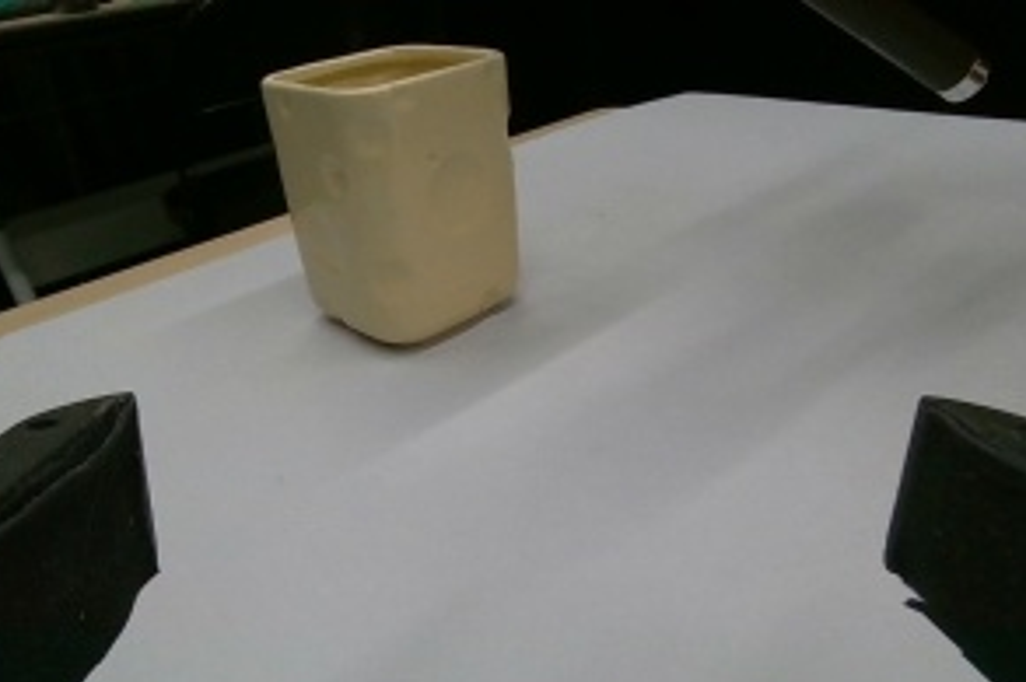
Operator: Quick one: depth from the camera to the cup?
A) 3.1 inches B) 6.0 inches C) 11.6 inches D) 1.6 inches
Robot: C
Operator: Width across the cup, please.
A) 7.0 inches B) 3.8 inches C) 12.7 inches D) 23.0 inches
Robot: B
